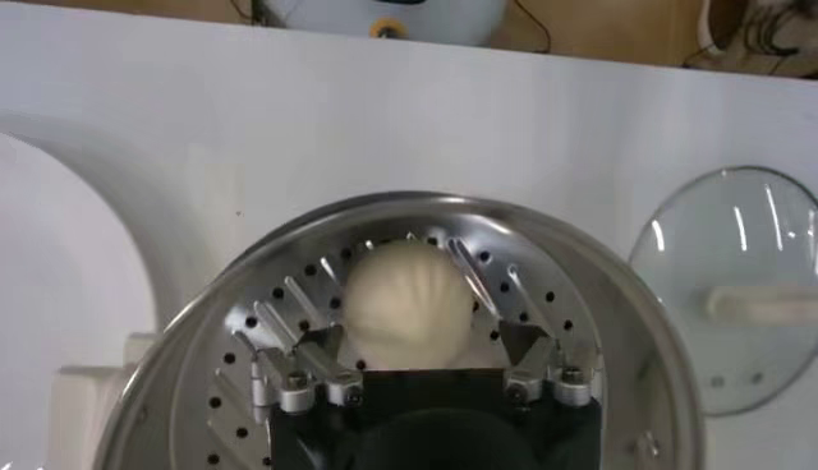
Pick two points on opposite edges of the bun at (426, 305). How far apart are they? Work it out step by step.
Actual size ≈ 7.2 cm
Endpoints: (343, 305), (473, 305)
Apparent size = 473 - 343 = 130 px
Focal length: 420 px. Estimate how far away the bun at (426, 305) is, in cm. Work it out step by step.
Distance = focal length · actual size / apparent size = 420 · 7.2 / 130 = 23.3 cm
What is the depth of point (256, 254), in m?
0.179
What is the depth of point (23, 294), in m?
0.349
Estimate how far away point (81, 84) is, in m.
0.340
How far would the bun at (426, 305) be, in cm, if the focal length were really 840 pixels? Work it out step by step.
Distance = focal length · actual size / apparent size = 840 · 7.2 / 130 = 46.5 cm
